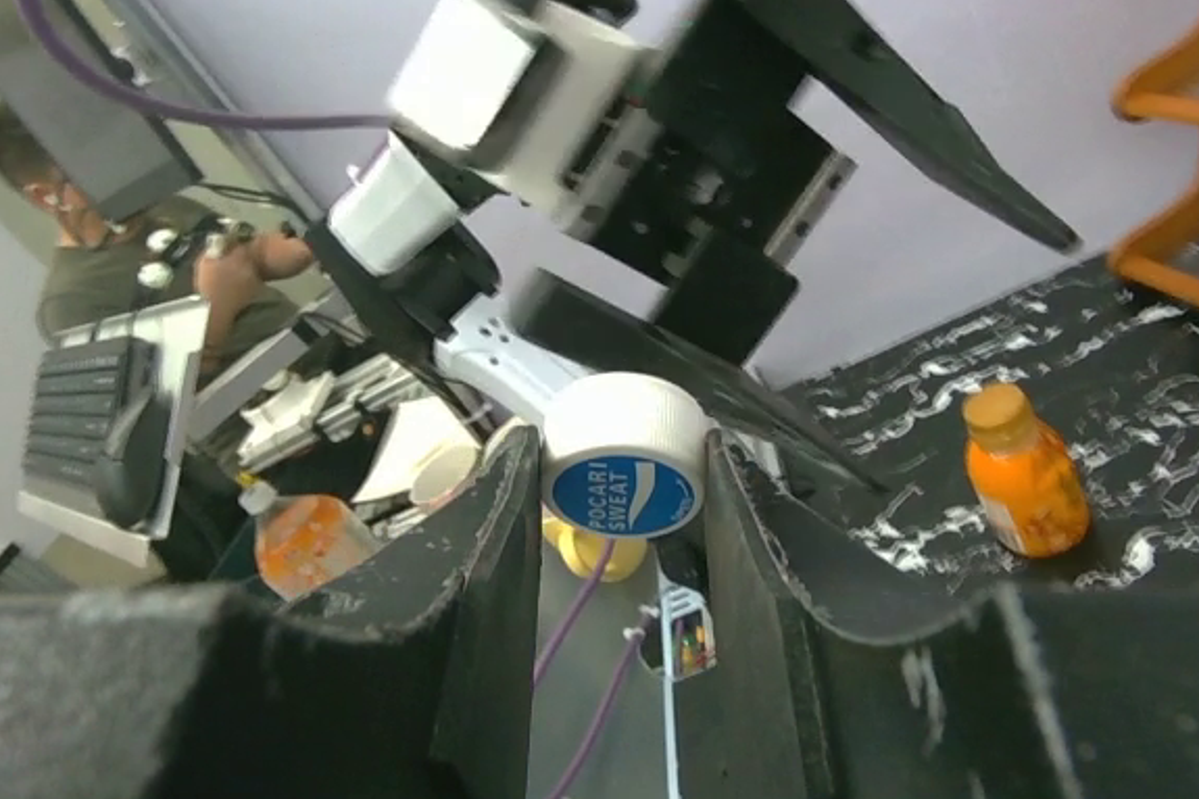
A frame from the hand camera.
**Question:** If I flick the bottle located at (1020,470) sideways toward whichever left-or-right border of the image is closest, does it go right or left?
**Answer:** right

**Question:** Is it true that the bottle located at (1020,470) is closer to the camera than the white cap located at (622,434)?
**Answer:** no

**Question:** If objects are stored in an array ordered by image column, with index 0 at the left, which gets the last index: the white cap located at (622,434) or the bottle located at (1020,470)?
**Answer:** the bottle

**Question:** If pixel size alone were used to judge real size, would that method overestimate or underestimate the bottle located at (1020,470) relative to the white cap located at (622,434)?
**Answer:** underestimate

